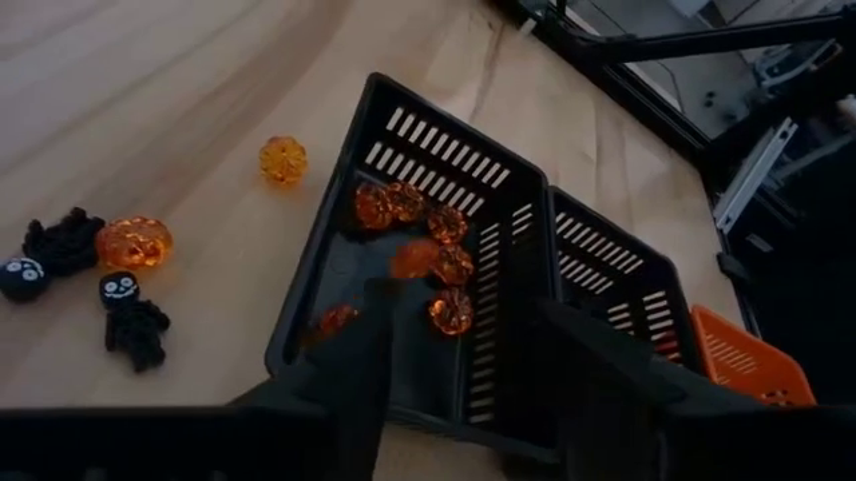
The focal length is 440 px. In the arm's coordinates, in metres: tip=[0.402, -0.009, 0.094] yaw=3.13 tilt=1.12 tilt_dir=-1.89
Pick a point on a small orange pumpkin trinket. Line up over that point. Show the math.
Small orange pumpkin trinket: pixel (135, 239)
Where the gripper would land: (330, 420)
Gap right in the image ≈ -0.090 m
Gap up in the image ≈ 0.047 m
Image right, in the arm's axes = (cos(yaw), sin(yaw)) = (cos(3.13), sin(3.13)) = (-1.000, 0.012)
Image up, in the arm's axes = (-sin(yaw), cos(yaw)) = (-0.012, -1.000)
Move = gap right × image right + gap up × image up = -0.090 × (-1.000, 0.012) + 0.047 × (-0.012, -1.000) = (0.089, -0.048) m
New position = tip + move = (0.402, -0.009) + (0.089, -0.048) = (0.491, -0.057) m
Length of the move = √(0.089² + (-0.048)²) = 0.101 m
Lined up before the move (within 0.02 m)? 0.101 ≥ 0.02, so no
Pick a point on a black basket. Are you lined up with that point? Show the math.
Black basket: pixel (462, 393)
Where the gripper would land: (330, 420)
Gap right in the image ≈ 0.061 m
Gap up in the image ≈ 0.022 m
Image right, in the arm's axes = (cos(yaw), sin(yaw)) = (cos(3.13), sin(3.13)) = (-1.000, 0.012)
Image up, in the arm's axes = (-sin(yaw), cos(yaw)) = (-0.012, -1.000)
Move = gap right × image right + gap up × image up = 0.061 × (-1.000, 0.012) + 0.022 × (-0.012, -1.000) = (-0.061, -0.021) m
New position = tip + move = (0.402, -0.009) + (-0.061, -0.021) = (0.341, -0.030) m
Length of the move = √((-0.061)² + (-0.021)²) = 0.065 m
Lined up (within 0.02 m)? 0.065 ≥ 0.02, so no
